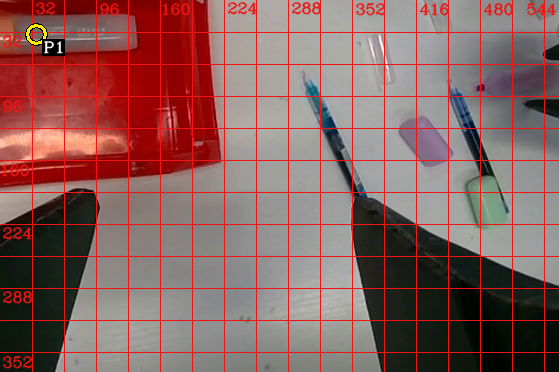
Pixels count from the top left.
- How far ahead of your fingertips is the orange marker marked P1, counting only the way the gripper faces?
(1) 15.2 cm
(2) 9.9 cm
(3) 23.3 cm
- (1)
